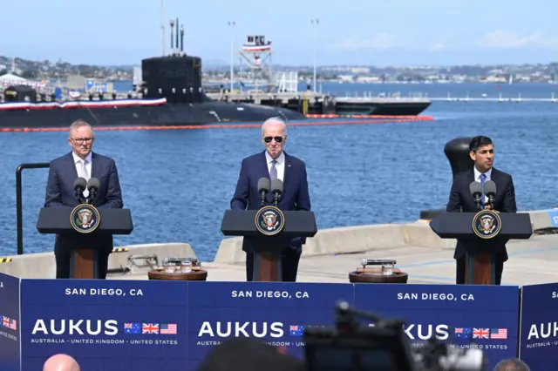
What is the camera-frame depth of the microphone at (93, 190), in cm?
1207.3
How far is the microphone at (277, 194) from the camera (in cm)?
1203.9
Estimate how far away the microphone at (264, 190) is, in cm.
1206.7
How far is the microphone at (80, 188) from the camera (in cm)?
1207.3
